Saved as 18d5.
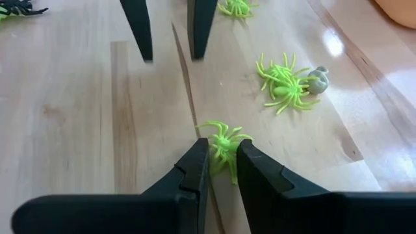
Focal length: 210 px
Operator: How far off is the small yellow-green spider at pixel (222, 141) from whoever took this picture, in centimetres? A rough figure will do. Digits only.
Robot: 11
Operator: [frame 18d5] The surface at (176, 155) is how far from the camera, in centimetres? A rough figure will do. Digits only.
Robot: 11
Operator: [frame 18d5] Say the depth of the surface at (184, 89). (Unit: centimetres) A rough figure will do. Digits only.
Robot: 13
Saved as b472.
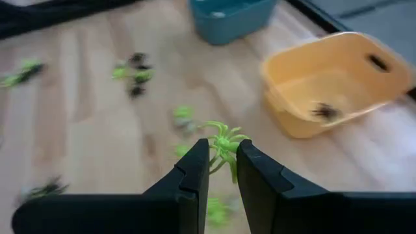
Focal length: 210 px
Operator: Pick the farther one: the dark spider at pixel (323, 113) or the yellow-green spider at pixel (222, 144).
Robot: dark spider
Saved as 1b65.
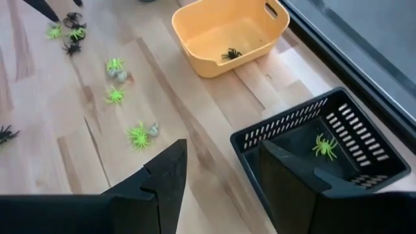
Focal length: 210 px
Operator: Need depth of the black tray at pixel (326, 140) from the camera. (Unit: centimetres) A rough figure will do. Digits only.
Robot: 27
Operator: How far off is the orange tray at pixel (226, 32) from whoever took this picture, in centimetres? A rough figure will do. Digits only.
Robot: 35
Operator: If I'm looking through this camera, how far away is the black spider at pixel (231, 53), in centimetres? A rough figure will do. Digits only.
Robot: 33
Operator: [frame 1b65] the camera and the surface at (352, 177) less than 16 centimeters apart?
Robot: No
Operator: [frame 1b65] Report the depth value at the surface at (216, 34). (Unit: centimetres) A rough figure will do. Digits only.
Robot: 35
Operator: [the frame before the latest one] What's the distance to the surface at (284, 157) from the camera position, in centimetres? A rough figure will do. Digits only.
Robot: 25
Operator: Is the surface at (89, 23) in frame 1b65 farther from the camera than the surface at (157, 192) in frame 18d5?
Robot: Yes
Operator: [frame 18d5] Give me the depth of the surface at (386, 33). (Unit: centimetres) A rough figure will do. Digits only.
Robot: 17
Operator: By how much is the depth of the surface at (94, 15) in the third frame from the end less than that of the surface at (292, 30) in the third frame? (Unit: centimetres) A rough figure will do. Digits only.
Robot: 21
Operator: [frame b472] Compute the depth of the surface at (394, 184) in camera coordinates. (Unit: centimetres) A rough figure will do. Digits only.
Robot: 22
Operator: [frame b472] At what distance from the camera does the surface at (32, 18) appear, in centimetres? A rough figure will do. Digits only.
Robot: 42
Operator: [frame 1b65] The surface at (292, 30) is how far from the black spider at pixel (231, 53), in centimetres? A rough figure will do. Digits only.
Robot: 12
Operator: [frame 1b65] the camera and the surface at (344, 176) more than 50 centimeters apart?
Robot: No
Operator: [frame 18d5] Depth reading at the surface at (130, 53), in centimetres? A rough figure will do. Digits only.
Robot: 14
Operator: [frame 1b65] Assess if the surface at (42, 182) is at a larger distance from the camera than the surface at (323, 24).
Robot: No
